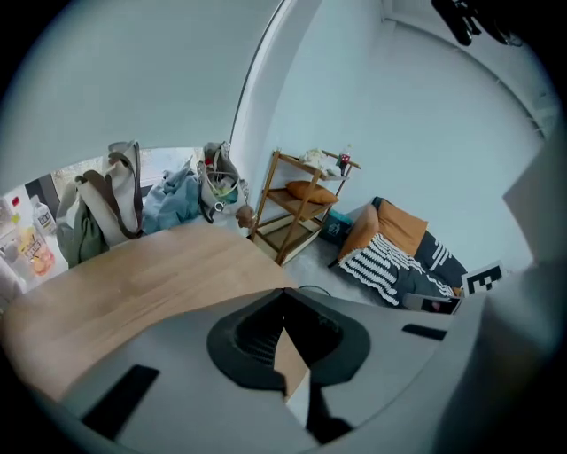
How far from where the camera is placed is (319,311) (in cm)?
6.9

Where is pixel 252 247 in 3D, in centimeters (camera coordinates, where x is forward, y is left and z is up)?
(39.2, 8.7, -6.7)

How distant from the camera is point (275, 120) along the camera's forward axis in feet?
1.619

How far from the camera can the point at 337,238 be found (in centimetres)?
136.2

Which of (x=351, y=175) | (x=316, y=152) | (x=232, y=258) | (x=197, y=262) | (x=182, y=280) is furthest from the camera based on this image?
(x=351, y=175)

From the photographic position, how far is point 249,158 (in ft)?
2.002

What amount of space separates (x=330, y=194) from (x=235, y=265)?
0.815 meters

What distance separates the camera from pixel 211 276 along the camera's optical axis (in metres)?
0.281

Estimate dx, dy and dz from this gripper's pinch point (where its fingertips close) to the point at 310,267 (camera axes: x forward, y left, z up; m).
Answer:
(0.919, -0.227, -0.281)

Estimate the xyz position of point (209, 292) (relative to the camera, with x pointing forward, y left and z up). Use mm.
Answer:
(252, 154, -144)

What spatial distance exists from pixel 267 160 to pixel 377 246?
3.050 ft

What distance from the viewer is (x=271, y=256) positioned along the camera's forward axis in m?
0.829

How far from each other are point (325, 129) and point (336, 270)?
1.147 meters

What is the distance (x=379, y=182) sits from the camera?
111.1cm

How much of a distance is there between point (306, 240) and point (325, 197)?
0.359 metres

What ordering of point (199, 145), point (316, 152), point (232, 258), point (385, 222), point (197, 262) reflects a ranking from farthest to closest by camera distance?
point (385, 222), point (316, 152), point (199, 145), point (232, 258), point (197, 262)

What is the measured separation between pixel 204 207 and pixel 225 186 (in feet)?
0.449

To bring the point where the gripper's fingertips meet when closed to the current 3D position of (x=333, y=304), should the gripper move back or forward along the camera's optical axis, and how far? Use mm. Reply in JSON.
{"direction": "back", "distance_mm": 33}

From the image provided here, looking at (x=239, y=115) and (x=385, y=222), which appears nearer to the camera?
(x=239, y=115)

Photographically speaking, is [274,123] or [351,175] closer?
[274,123]

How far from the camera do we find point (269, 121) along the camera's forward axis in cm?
48.8

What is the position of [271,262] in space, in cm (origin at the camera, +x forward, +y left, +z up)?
(37.3, 2.7, -10.7)

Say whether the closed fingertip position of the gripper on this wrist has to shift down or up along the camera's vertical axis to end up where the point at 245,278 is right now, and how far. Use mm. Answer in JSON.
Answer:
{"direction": "down", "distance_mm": 77}

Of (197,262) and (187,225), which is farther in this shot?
(187,225)

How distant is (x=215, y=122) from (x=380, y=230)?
4.606 ft

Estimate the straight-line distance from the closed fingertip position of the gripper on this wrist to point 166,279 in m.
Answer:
0.292

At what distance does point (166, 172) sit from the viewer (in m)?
0.402
